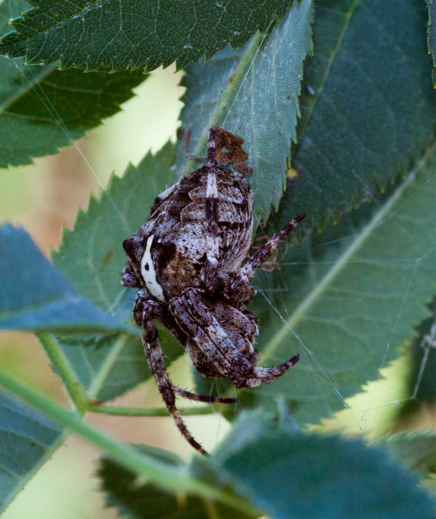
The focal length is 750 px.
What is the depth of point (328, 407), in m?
0.058
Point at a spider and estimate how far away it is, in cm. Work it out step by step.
Pixel: (202, 274)
Edge pixels: (196, 448), (212, 126)
Apparent size = sqrt((212 - 196)**2 + (448 - 126)**2) = 322 px
True size ~ 2.4 cm
Depth = focal length * true size / apparent size = 750 * 2.4 / 322 = 5.6 cm
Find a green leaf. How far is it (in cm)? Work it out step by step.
Pixel: (104, 269)
Edge pixels: (98, 398), (129, 165)
Apparent size = sqrt((129 - 98)**2 + (398 - 165)**2) = 235 px
True size ~ 1.9 cm
Depth = focal length * true size / apparent size = 750 * 1.9 / 235 = 6.1 cm
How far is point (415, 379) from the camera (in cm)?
6.4
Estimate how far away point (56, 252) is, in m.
0.063
